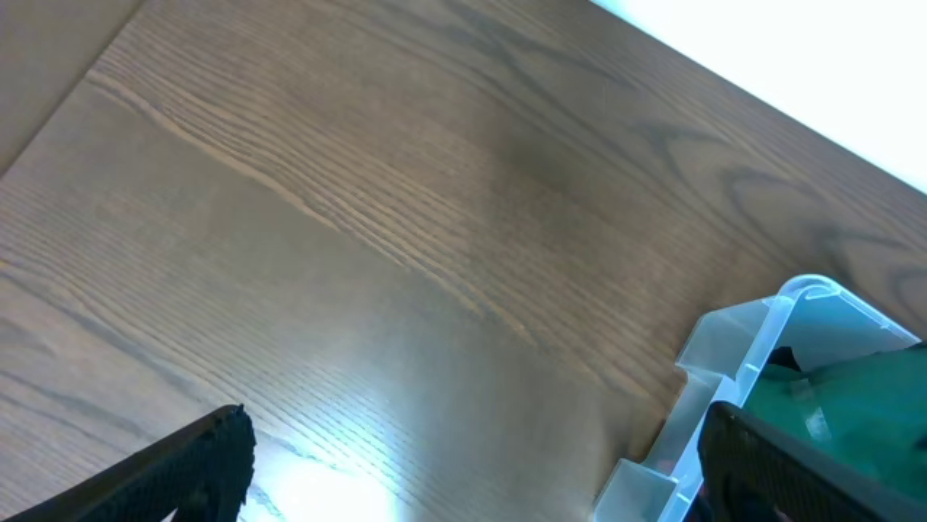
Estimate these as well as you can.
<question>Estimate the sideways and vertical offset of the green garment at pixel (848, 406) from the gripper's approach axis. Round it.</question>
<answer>right: 27 cm, then down: 17 cm</answer>
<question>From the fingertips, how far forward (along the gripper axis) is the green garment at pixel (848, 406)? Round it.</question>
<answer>18 cm</answer>
